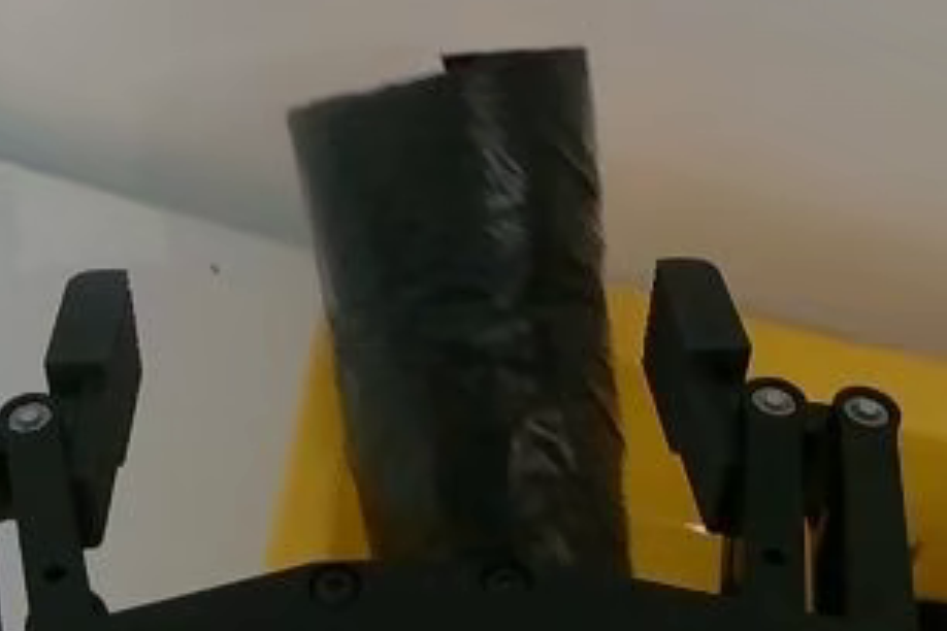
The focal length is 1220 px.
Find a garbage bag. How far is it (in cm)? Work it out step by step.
Position in the image: (459, 236)
Edges: (333, 334), (604, 310)
Size in pixels = √((604 − 333)² + (334 − 310)²) = 272 px
Physical size ≈ 4.2 cm
Distance from the camera = focal length × physical size / size in pixels = 1220 × 4.2 / 272 = 18.8 cm
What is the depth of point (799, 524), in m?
0.135
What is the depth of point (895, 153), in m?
0.248
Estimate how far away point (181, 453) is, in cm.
28.6
